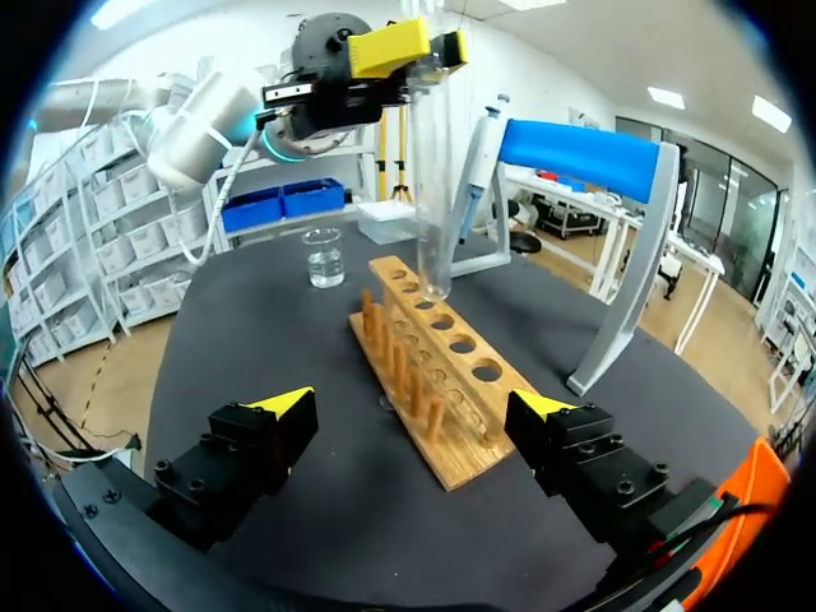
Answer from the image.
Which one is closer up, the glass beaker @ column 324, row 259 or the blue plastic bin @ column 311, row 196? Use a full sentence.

Between the glass beaker @ column 324, row 259 and the blue plastic bin @ column 311, row 196, the lens is nearest to the glass beaker.

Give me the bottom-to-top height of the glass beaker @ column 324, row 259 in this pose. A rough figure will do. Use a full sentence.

The glass beaker @ column 324, row 259 stands 0.08 m high.

